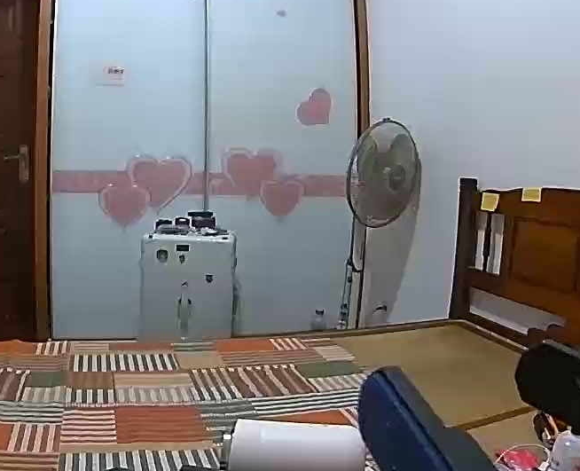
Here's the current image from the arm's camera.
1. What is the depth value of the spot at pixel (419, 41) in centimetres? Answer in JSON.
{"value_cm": 224}
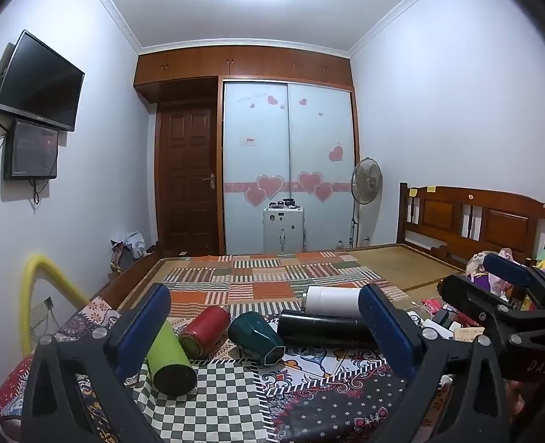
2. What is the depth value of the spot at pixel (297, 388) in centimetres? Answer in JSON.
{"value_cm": 27}
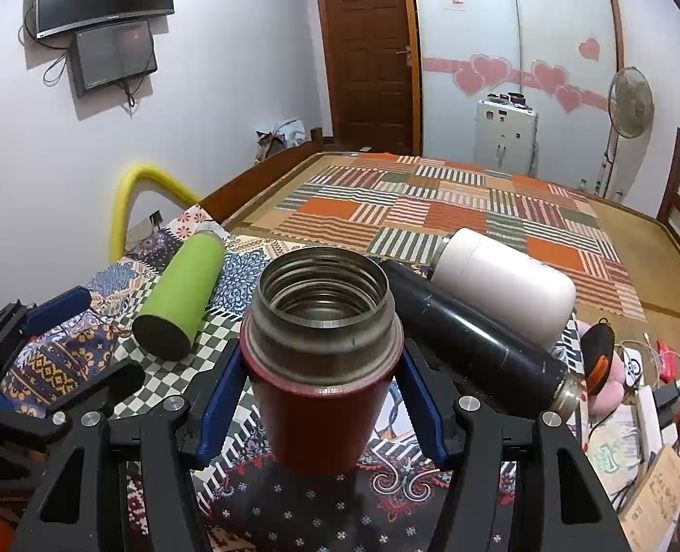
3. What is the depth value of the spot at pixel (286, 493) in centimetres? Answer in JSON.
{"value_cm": 17}
